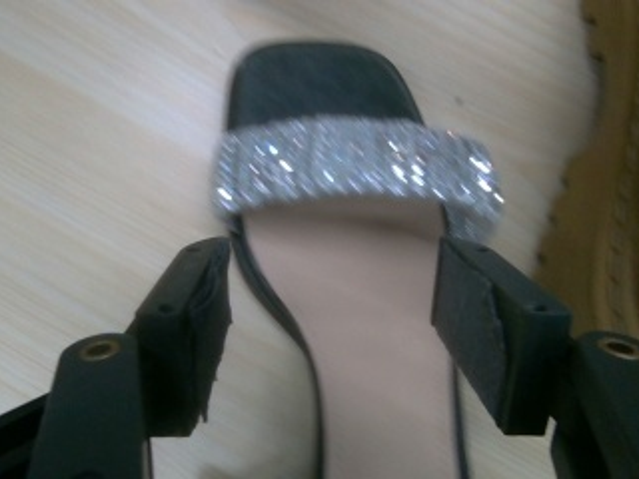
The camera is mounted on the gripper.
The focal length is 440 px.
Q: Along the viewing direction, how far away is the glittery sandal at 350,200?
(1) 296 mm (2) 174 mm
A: 2
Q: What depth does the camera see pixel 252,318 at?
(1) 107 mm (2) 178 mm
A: 2
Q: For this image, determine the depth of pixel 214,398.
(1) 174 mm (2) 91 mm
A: 1
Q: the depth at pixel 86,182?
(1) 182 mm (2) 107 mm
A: 1
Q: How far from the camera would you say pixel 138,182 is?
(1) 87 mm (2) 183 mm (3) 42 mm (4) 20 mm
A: 2
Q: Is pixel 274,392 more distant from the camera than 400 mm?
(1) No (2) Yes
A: 1
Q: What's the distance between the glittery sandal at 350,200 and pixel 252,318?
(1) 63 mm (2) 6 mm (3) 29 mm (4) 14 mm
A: 1
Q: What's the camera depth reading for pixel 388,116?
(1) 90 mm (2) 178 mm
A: 2
